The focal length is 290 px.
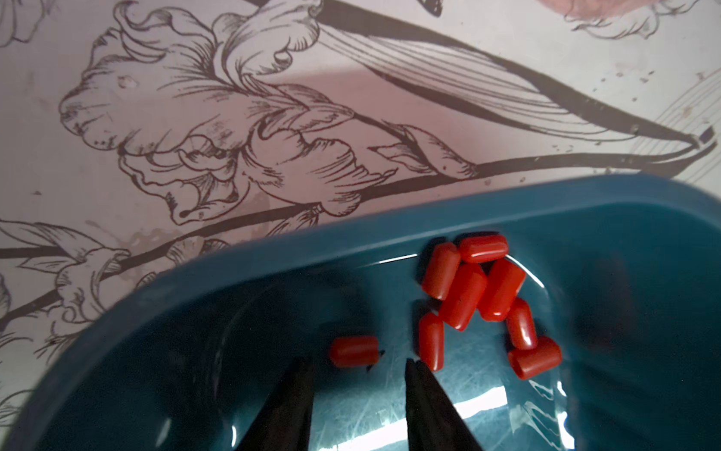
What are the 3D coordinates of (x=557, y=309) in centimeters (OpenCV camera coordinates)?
(8.0, 3.2, 12.0)

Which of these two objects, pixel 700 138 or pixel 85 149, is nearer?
pixel 85 149

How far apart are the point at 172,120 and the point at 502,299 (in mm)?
137

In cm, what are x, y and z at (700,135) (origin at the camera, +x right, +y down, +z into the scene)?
(15.7, -3.9, 13.2)

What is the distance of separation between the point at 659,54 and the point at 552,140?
66mm

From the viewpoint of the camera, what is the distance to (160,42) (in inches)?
4.04

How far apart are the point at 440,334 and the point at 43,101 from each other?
161 mm

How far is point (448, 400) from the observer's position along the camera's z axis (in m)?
0.08

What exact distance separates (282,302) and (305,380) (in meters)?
0.03

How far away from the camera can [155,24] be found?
102 mm

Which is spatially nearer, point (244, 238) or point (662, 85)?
point (244, 238)

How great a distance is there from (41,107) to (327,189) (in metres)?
0.10

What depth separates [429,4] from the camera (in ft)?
0.38

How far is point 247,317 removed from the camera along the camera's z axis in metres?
0.11

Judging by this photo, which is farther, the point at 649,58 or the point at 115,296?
the point at 649,58

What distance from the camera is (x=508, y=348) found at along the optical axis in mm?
120

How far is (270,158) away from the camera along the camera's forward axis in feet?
0.36

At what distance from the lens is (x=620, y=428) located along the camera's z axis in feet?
0.35

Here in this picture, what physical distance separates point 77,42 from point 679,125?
0.25 metres

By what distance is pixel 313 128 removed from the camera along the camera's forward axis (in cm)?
11.0

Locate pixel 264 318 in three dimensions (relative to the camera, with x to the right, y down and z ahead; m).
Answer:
(-0.035, 0.031, 0.107)
